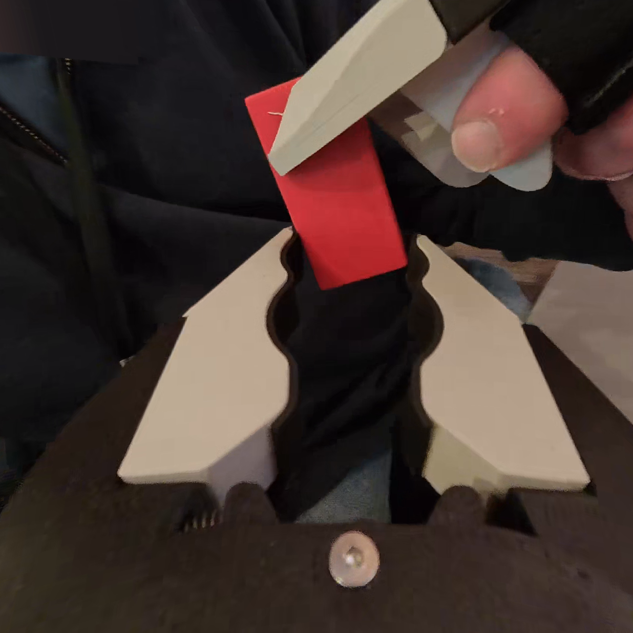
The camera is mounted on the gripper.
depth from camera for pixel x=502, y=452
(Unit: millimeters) I'd estimate 66 mm.
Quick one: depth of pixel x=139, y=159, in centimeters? I'd estimate 26 cm.
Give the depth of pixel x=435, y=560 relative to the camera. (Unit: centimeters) Pixel x=435, y=560 sits about 5 cm away.
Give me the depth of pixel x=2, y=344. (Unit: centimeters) About 24 cm from the camera.
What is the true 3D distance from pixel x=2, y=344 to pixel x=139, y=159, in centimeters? It's about 13 cm.
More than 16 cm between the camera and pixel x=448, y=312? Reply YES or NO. NO
